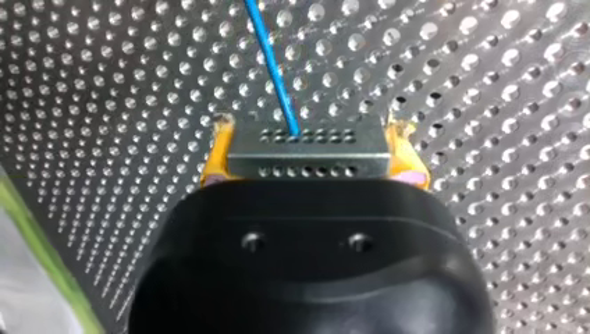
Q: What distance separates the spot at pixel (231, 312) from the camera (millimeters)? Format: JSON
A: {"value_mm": 68}
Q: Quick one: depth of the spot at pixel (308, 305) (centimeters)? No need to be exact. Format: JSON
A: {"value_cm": 7}
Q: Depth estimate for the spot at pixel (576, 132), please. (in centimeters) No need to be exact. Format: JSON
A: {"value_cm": 23}
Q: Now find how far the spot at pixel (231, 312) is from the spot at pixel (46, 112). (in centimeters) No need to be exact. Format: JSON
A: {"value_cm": 36}
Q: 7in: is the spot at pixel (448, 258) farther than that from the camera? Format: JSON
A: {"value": false}
